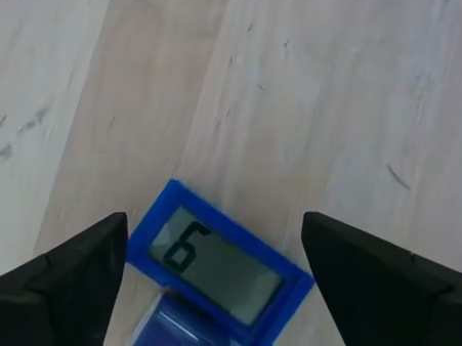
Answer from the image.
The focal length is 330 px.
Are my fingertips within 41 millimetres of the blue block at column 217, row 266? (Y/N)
Y
